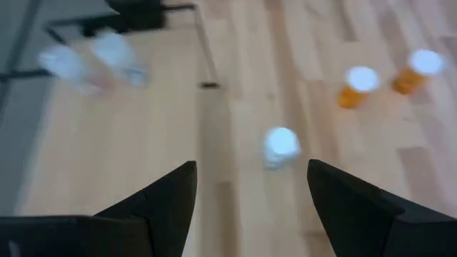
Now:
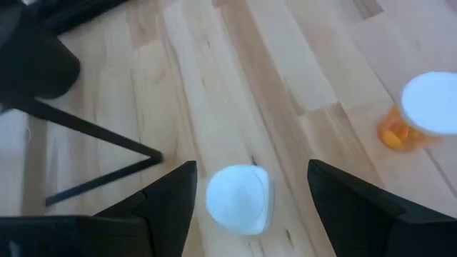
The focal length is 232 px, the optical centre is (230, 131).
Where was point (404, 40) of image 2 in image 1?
[363, 59]
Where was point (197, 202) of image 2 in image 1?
[234, 112]
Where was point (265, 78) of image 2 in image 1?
[287, 59]
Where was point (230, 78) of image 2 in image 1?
[266, 54]
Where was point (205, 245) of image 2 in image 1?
[234, 132]
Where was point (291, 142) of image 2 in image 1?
[293, 94]
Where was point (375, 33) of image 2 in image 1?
[351, 52]
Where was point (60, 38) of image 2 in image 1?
out of view
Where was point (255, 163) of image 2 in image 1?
[271, 99]
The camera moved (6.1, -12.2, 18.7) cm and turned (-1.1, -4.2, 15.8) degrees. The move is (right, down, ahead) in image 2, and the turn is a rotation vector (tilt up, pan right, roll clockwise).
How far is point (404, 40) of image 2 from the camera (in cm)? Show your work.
In image 1: (363, 59)
Lens distortion: small
With the camera's turn undone = (363, 59) rotated by (1.1, 4.2, -15.8) degrees = (360, 13)
Disparity in x = 360 - 404 = -44 px
Pixels from centre = 360 - 230 = 130 px
Depth = (focal length · move right - pixels from centre · move ahead) / disparity = (232 · 6.1 - 130 · 18.7) / (-44) = (1415.2 - 2431) / (-44) = -1015.8 / (-44) = 23.1 cm
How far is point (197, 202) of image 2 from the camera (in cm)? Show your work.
In image 1: (234, 112)
Lens distortion: small
With the camera's turn undone = (234, 112) rotated by (1.1, 4.2, -15.8) degrees = (245, 105)
Disparity in y = 105 - 202 = -97 px
Pixels from centre = 105 - 131 = -26 px
Depth = (focal length · move down - pixels from centre · move ahead) / disparity = (232 · (-12.2) - (-26) · 18.7) / (-97) = (-2830.4 - (-486.2)) / (-97) = -2344.2 / (-97) = 24.2 cm
